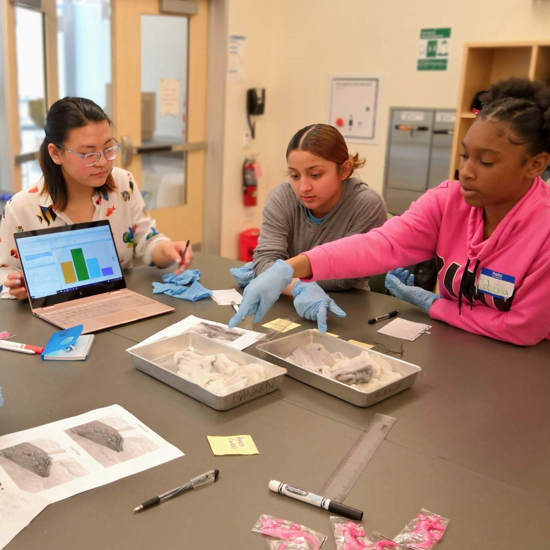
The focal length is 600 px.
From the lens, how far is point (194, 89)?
13.5 feet

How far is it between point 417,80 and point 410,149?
1.40 ft

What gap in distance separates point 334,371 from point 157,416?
15.4 inches

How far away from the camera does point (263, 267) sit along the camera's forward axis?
76.7 inches

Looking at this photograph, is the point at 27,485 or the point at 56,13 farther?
the point at 56,13

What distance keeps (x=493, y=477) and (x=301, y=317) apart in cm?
78

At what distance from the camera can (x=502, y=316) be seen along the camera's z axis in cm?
158

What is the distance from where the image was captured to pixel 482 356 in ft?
4.93

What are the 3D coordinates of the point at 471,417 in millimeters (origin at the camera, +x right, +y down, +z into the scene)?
(400, 291, 1214)

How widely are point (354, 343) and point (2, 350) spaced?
0.86 m

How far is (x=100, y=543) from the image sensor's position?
2.74ft

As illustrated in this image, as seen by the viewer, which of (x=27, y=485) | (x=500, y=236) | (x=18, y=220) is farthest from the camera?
(x=18, y=220)

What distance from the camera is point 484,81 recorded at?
3.41m

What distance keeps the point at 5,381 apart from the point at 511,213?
129 centimetres

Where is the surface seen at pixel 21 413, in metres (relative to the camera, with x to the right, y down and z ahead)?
(-0.49, 0.27, 1.15)

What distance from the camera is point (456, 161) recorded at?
336 centimetres

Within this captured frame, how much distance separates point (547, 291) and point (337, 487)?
2.87 feet

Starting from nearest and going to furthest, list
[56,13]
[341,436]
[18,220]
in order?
[341,436], [18,220], [56,13]

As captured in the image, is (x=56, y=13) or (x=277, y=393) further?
(x=56, y=13)

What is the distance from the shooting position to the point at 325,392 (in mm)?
1283

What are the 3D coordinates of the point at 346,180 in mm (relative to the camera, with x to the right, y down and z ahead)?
(258, -338, 2135)

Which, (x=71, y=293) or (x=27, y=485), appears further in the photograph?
(x=71, y=293)

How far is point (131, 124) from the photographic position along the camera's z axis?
374 centimetres
